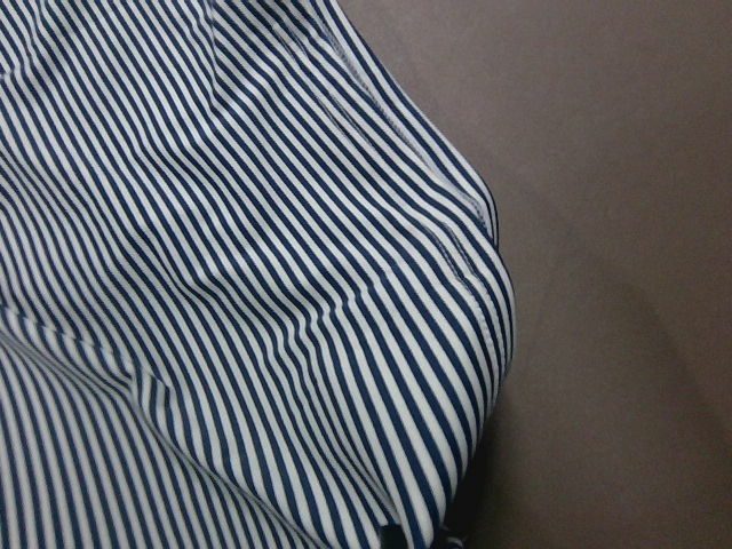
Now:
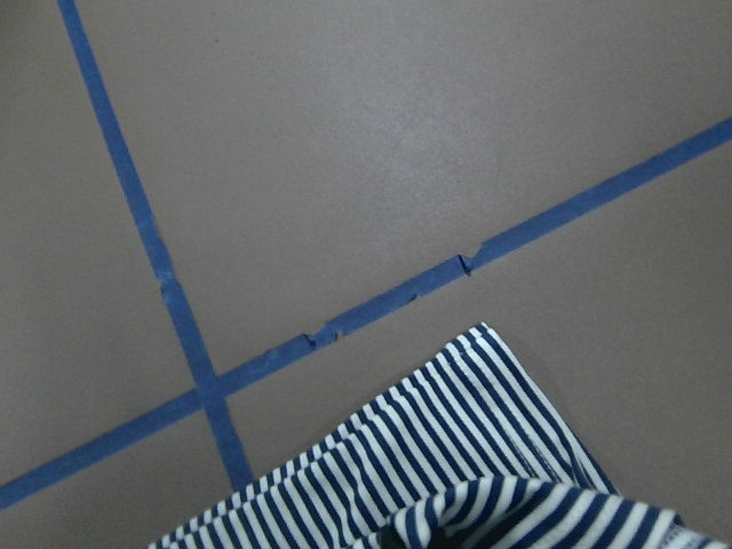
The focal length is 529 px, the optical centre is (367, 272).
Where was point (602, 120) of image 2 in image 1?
out of view
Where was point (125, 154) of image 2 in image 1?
out of view
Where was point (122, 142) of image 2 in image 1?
out of view
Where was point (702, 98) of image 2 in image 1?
out of view
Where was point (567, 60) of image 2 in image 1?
out of view
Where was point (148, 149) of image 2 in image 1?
out of view
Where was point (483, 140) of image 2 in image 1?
out of view
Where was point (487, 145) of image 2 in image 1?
out of view
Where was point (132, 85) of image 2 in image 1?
out of view
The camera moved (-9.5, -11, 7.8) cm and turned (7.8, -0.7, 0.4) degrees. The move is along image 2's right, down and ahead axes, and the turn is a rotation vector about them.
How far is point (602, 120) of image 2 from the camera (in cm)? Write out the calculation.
Match in image 1: out of view, so can't triangulate
Estimated depth ≈ 25.8 cm
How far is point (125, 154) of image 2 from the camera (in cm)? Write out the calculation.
Match in image 1: out of view, so can't triangulate
Estimated depth ≈ 28.2 cm
